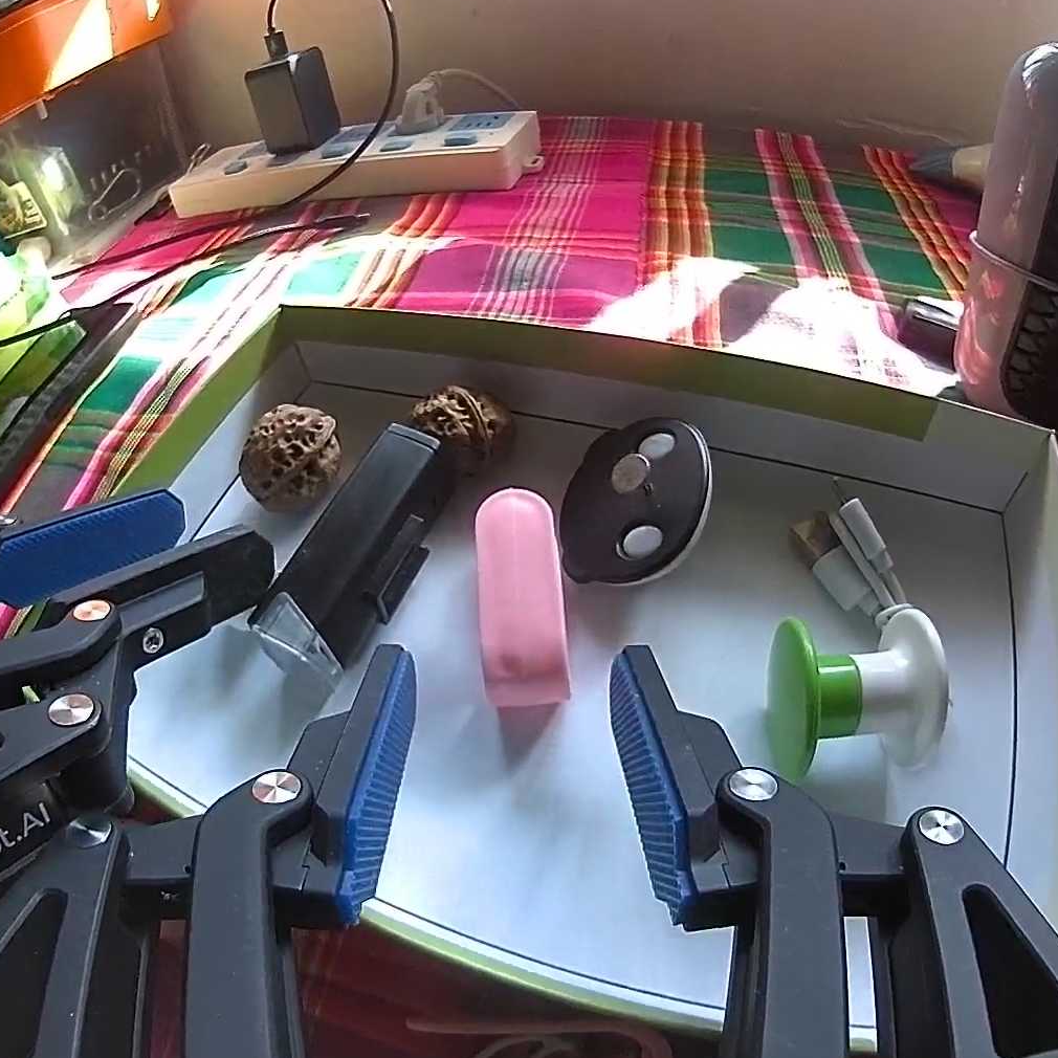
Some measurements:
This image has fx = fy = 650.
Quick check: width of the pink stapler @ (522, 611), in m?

It measures about 0.017 metres.

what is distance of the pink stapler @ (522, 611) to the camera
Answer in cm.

Looks like 13.0 centimetres.

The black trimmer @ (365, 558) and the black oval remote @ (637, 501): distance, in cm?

Around 6.4 centimetres, point to point.

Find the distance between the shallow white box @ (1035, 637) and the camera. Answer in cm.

Estimated at 11.5 centimetres.

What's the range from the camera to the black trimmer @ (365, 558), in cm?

I'd estimate 14.4 centimetres.

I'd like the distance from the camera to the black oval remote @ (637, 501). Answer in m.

0.149 metres or so.

